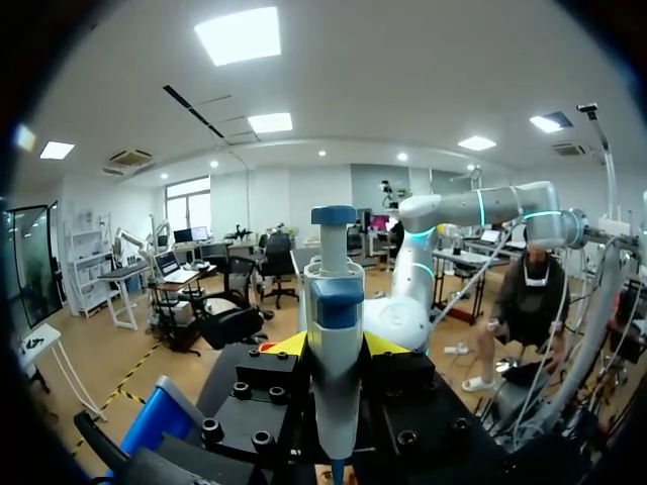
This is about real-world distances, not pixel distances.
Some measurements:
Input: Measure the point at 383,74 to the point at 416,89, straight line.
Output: 0.5 m
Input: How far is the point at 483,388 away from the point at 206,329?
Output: 2.0 m
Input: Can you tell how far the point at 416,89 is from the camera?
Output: 1.8 m
